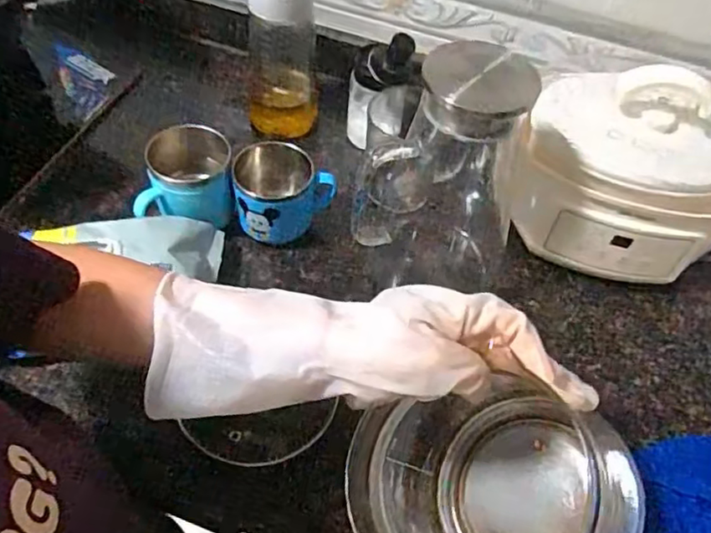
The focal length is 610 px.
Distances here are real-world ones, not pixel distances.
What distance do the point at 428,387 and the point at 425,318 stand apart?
0.127 ft

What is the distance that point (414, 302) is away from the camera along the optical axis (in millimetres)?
348

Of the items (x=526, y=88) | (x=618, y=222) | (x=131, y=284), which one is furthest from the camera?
(x=618, y=222)

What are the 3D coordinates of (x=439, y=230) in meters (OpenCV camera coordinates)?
(0.093, -0.037, 0.670)

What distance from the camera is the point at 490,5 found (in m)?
0.711

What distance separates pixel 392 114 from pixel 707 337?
1.327 feet

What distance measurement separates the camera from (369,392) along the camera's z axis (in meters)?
0.337

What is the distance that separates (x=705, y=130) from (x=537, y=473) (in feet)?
1.201

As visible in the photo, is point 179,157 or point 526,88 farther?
point 179,157

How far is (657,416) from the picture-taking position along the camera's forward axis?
1.836ft

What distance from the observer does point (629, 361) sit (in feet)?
1.950

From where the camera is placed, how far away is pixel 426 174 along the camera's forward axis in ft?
2.106

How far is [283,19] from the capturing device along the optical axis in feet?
2.086

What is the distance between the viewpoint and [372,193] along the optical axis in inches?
26.16

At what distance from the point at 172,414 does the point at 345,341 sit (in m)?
0.118

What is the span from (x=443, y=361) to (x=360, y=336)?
0.157 feet

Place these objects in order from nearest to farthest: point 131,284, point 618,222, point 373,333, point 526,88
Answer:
point 373,333 → point 131,284 → point 526,88 → point 618,222

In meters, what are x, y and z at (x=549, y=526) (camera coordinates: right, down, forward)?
(0.144, 0.193, 0.432)

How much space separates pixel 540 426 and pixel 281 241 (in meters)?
0.323

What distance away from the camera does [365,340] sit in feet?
1.104

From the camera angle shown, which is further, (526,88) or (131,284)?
(526,88)

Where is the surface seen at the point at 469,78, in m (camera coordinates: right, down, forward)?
(0.086, -0.138, 0.464)

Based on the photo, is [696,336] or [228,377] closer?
[228,377]
